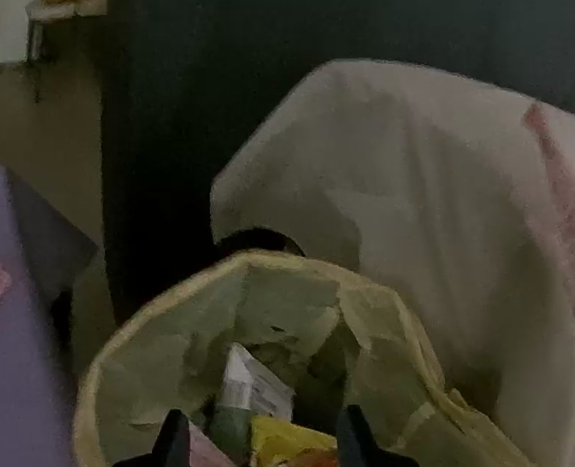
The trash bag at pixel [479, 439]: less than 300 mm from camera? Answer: yes
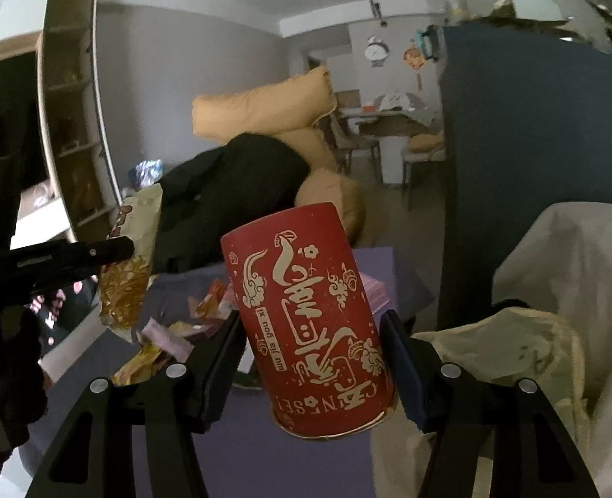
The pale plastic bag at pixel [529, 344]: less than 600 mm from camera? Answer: yes
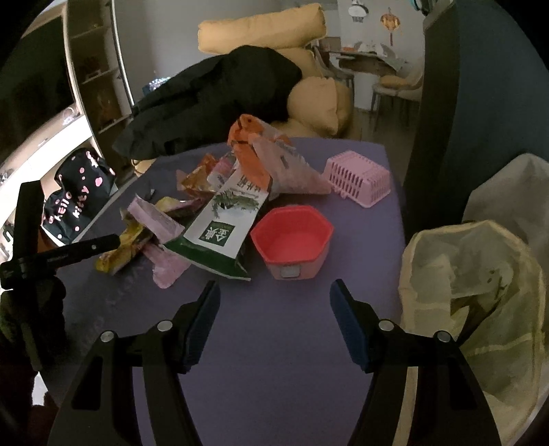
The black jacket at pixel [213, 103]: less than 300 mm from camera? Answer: no
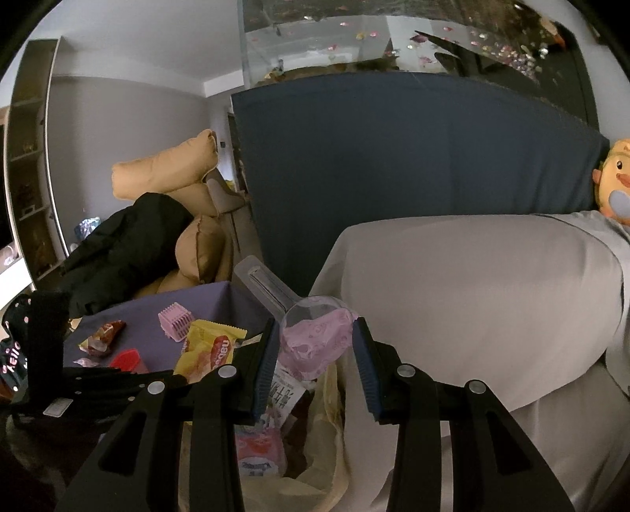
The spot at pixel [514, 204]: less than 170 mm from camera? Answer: no
